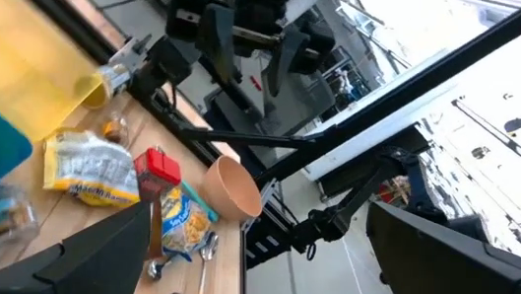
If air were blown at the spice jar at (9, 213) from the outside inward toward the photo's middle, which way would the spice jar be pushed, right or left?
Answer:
Right.
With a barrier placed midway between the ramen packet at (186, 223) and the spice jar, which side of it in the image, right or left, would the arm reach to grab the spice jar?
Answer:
Left.
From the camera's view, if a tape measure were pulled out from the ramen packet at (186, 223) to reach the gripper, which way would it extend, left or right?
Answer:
Right.
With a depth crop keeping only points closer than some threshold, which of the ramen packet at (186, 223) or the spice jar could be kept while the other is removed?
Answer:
The spice jar.
